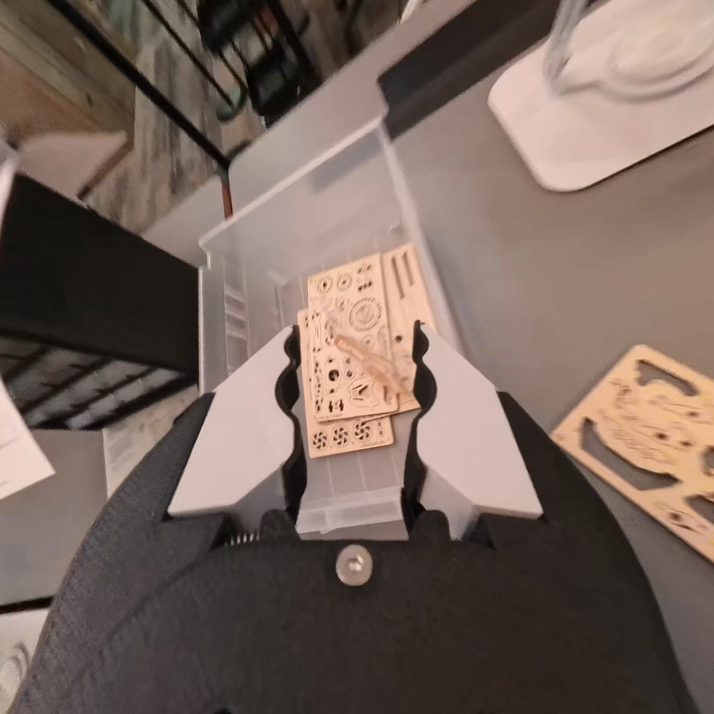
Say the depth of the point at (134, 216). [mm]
Roughly 2125 millimetres from the viewpoint.
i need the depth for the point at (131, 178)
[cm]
It's about 229.1 centimetres away.
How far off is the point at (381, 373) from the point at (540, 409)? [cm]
Around 13.2 centimetres, point to point.
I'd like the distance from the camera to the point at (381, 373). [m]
The camera is 0.283 metres from the point at (381, 373).
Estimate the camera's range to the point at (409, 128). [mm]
That's 353 millimetres.
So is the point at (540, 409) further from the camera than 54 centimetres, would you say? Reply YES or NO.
NO.
